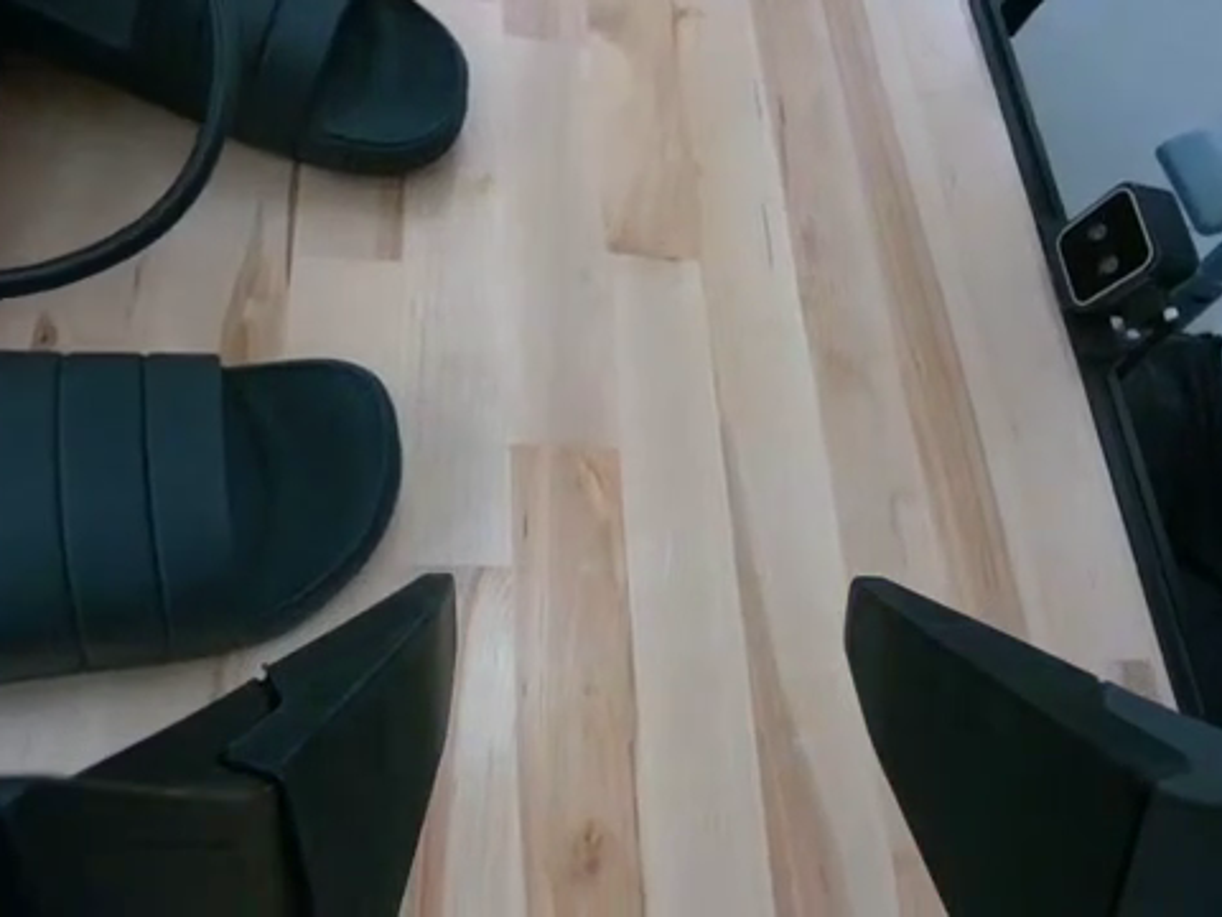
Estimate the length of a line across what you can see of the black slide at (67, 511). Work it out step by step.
Actual span ≈ 9.3 cm
Edge pixels: (43, 354), (92, 668)
Span in pixels = sqrt((92 - 43)^2 + (668 - 354)^2) = 318 px
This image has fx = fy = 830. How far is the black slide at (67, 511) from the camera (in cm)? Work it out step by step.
Depth = focal length * actual span / span in pixels = 830 * 9.3 / 318 = 24.3 cm
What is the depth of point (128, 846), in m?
0.041
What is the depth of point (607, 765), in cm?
28.9
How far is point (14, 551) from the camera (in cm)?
21.8
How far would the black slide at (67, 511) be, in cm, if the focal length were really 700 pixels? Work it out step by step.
Depth = focal length * actual span / span in pixels = 700 * 9.3 / 318 = 20.5 cm
